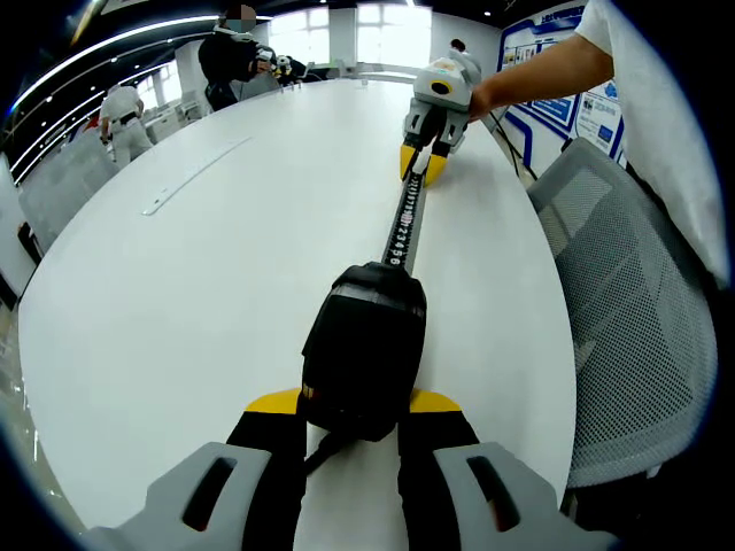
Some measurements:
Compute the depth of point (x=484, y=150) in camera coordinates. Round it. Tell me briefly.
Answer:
43 cm from the camera.
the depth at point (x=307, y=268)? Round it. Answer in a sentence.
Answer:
Its depth is about 21 cm.
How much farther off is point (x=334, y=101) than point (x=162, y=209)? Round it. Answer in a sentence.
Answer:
Point (x=334, y=101) is 42 cm farther back.
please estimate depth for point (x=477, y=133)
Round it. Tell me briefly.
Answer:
Depth: 52 cm.
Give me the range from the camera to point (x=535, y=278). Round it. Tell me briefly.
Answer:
21 cm.
